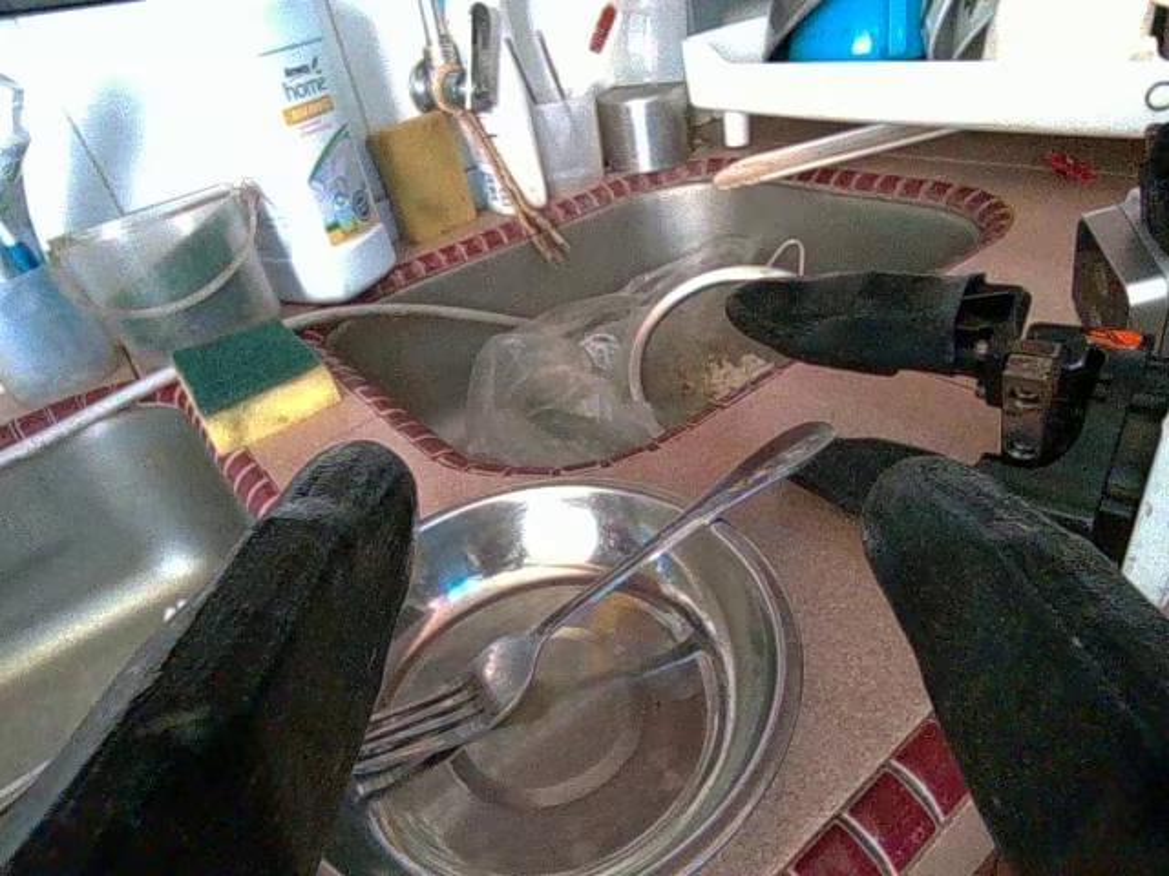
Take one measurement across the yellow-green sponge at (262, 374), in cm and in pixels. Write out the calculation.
True size ≈ 6.3 cm
Edge pixels: (196, 406), (311, 351)
Size in the image = sqrt((311 - 196)^2 + (406 - 351)^2) = 127 px
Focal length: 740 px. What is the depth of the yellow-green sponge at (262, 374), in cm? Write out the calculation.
Distance from the camera = focal length * true size / size in the image = 740 * 6.3 / 127 = 36.7 cm
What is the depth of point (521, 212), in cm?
60.6
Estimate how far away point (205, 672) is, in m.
0.060
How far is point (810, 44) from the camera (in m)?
0.649
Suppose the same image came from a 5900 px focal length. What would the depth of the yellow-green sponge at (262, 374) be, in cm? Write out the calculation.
Distance from the camera = focal length * true size / size in the image = 5900 * 6.3 / 127 = 292.7 cm
